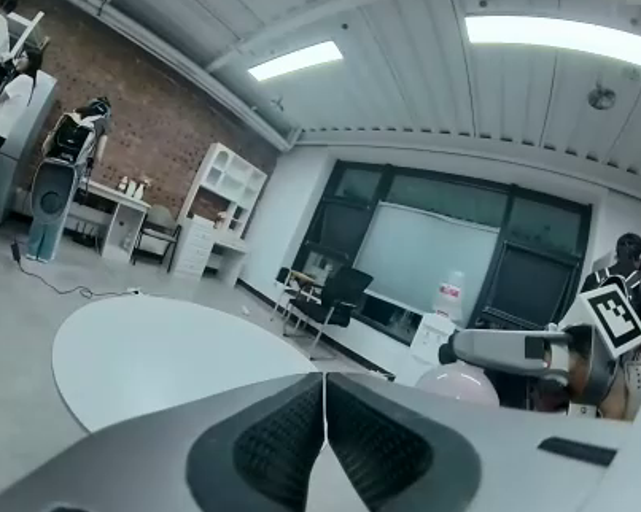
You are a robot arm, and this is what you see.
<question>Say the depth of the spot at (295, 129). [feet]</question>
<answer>13.1 ft.</answer>
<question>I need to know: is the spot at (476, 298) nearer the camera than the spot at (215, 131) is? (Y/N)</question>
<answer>Y.</answer>
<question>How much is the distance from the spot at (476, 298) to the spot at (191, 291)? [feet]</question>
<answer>10.8 ft.</answer>
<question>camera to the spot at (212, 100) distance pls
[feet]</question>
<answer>10.1 ft.</answer>
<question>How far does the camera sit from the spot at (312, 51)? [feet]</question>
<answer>5.7 ft.</answer>
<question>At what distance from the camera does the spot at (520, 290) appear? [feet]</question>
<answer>7.2 ft.</answer>
